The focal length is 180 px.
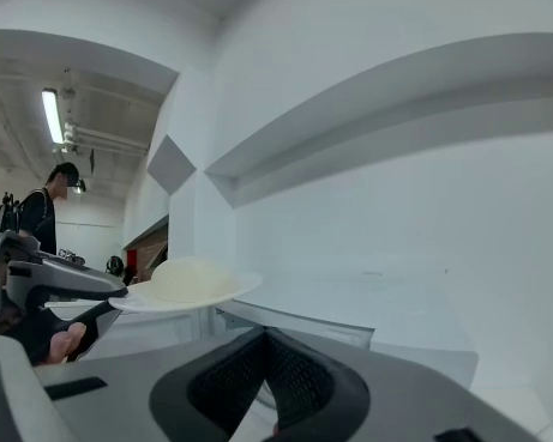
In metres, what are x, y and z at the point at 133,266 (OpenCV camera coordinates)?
(-2.632, 0.802, 2.733)

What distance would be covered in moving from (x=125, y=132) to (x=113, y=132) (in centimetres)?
21.1

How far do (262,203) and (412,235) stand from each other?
513mm

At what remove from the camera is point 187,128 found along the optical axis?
727 mm

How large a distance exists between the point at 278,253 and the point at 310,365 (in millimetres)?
557

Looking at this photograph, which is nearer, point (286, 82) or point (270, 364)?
point (270, 364)

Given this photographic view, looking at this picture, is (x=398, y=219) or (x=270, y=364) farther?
(x=398, y=219)

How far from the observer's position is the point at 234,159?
2.246 feet

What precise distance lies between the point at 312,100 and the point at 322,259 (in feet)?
1.408

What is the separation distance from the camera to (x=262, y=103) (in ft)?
1.745

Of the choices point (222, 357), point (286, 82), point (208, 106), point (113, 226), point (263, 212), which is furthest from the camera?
point (113, 226)

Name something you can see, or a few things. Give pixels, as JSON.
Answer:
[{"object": "plate", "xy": [169, 304]}, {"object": "person", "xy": [43, 211]}]

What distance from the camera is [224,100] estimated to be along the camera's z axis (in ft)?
2.358

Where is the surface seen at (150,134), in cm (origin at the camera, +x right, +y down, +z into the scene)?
(-196.9, -140.5, 238.9)

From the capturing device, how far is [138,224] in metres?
2.073

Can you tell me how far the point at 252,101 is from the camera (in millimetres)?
572

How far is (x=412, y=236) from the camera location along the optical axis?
361 millimetres

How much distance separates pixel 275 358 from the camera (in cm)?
8.1
